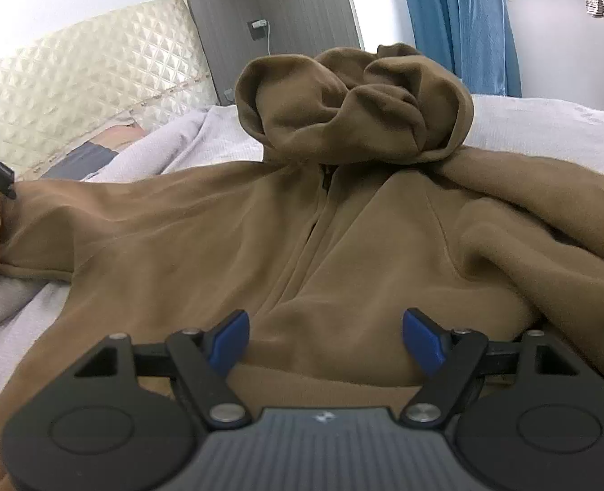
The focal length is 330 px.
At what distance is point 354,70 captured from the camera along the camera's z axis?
43.0 centimetres

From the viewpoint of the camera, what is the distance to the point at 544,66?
4.798 ft

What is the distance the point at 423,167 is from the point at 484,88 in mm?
1241

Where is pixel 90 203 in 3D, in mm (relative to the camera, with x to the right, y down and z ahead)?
(-333, -66, 448)

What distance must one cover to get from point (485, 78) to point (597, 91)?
1.076 m

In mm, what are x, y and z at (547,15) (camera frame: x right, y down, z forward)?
(1429, -1407, 1242)

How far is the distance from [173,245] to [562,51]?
230.1cm

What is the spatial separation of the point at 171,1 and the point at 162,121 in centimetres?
51.8

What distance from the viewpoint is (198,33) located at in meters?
1.113

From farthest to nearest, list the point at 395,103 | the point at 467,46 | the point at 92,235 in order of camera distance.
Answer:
the point at 467,46 > the point at 92,235 > the point at 395,103

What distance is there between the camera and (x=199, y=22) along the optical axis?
1110 millimetres

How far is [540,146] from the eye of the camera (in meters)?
0.349

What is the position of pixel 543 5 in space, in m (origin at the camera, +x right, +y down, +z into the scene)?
(1.401, -1.463, 1.210)

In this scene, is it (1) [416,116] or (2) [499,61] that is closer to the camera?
(1) [416,116]

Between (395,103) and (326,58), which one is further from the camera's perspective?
(326,58)

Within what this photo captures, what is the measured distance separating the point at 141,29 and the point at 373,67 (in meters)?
1.015

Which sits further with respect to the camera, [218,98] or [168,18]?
[218,98]

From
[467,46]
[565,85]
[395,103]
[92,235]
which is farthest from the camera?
[565,85]

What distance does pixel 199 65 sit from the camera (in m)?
1.147

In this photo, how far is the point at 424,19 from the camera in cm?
165.5

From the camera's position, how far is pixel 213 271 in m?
0.328

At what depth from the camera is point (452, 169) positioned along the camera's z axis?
31.1cm

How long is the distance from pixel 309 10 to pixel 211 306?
145.7 cm
